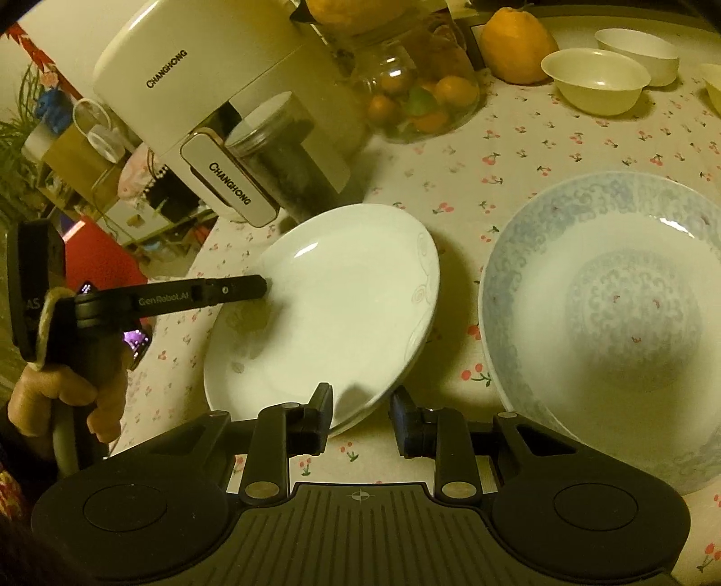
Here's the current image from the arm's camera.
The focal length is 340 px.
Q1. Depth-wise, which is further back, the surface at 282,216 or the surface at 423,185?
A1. That's the surface at 282,216.

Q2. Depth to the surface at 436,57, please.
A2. That's 26.2 cm.

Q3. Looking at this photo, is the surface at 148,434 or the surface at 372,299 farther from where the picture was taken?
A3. The surface at 148,434 is the farther one.

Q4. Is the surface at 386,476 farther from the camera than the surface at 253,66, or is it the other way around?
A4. The surface at 253,66 sits farther back.

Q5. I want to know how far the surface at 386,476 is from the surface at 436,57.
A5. 36.1 cm or so.

